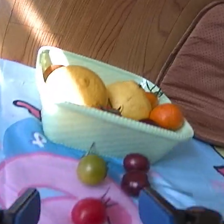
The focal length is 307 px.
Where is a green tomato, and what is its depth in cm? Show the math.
Pixel: (92, 169)
Opposite edges: (83, 184), (99, 156)
Apparent span = √((99 - 83)² + (184 - 156)²) = 32 px
Actual span ≈ 2.7 cm
Distance = focal length × actual span / apparent span = 307 × 2.7 / 32 = 25.9 cm
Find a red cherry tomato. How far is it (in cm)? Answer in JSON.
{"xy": [88, 213], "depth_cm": 21.3}
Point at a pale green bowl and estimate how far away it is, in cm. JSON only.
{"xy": [111, 137], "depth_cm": 29.6}
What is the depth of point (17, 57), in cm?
45.9
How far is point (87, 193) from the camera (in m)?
0.257
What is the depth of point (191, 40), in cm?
51.5
